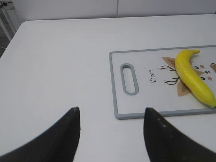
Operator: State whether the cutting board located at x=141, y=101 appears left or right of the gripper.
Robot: right
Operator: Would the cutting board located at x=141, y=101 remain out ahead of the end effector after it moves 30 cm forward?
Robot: no
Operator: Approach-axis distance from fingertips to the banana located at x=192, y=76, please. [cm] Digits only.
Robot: 27.8
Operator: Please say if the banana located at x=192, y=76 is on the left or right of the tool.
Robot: right
